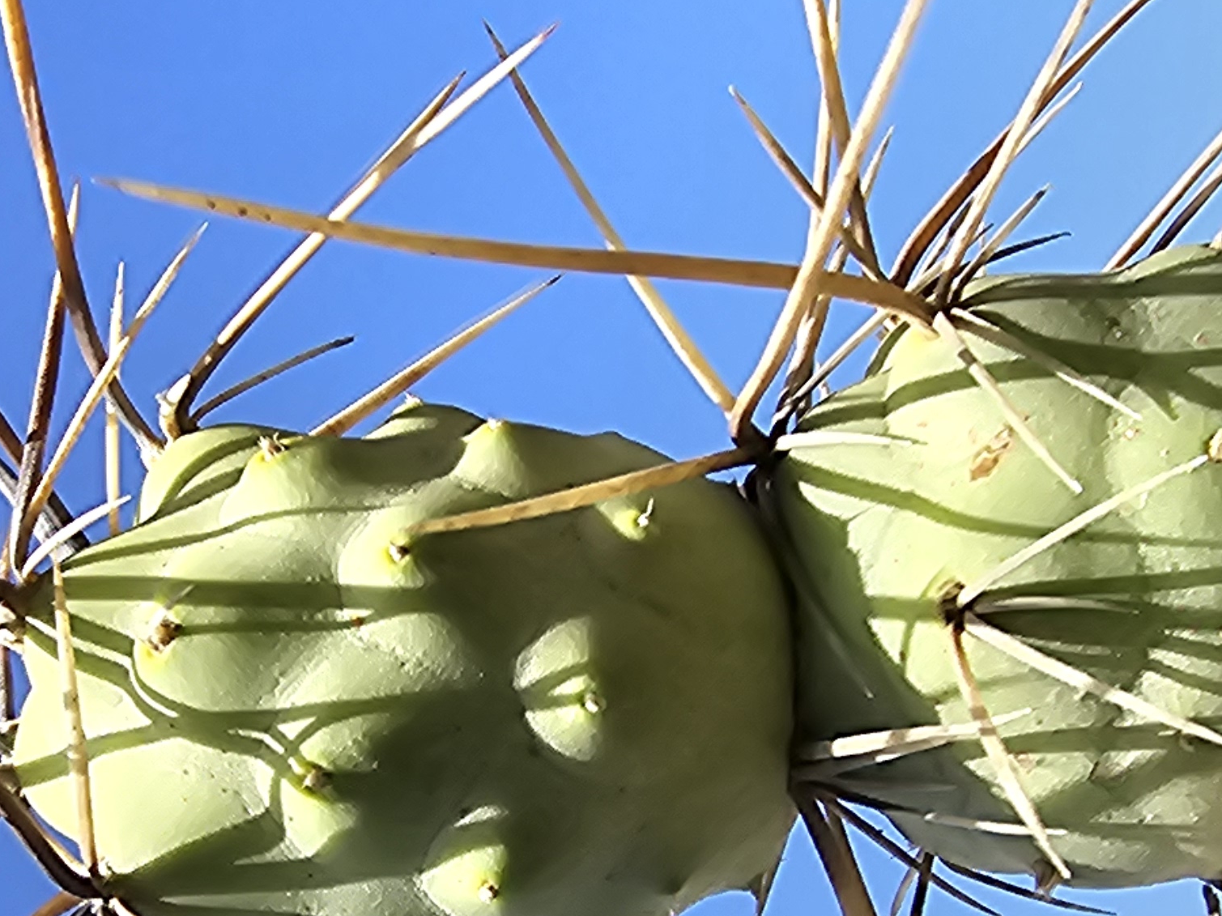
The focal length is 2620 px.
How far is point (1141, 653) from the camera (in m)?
0.14
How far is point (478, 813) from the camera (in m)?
0.13
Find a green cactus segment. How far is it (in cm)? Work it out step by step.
Location: (415, 706)
Edge pixels: (27, 700), (785, 713)
Apparent span = √((785 − 27)² + (713 − 700)²) = 758 px
Actual span ≈ 3.7 cm
Distance = focal length × actual span ÷ apparent span = 2620 × 3.7 ÷ 758 = 12.8 cm
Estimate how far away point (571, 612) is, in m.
0.13
